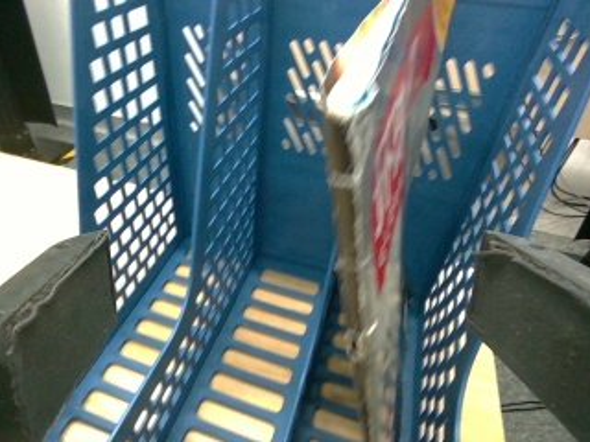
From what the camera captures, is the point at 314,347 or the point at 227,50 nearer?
the point at 227,50

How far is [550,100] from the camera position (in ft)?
0.666

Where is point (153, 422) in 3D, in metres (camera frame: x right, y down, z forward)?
(-0.090, 0.128, 0.246)

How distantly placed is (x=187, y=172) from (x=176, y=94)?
0.072m

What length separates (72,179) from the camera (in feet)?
1.611

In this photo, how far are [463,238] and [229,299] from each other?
0.191 metres

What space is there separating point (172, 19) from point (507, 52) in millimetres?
222

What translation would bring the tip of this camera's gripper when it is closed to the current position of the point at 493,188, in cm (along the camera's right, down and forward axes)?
(12.2, -2.6, 14.4)

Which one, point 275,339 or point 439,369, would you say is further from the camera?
point 275,339

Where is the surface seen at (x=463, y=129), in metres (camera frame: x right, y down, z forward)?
(0.113, -0.062, 0.282)

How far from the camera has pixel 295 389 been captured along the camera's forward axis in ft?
1.015

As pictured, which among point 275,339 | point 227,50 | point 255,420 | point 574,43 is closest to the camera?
point 574,43

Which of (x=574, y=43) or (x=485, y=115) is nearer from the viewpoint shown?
(x=574, y=43)

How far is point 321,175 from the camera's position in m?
0.336

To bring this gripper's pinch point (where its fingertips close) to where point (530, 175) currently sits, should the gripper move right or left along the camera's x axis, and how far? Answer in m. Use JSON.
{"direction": "right", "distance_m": 0.117}

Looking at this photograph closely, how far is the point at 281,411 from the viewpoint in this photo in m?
0.296

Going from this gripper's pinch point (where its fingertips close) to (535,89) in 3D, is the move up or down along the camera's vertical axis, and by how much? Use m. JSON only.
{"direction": "up", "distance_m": 0.078}

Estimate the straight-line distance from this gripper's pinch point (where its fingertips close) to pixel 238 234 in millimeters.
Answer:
220

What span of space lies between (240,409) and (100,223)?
17.1cm

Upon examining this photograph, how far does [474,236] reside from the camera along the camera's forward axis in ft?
0.891

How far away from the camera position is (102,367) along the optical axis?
0.994ft

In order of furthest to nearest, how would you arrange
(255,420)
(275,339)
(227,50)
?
(275,339), (255,420), (227,50)

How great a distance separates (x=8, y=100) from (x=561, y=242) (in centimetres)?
201.4

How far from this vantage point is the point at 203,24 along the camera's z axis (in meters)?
0.282

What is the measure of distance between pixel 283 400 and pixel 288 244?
0.143 meters

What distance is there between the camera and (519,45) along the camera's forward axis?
0.805ft

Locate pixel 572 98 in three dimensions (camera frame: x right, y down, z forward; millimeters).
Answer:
(117, -52, 182)
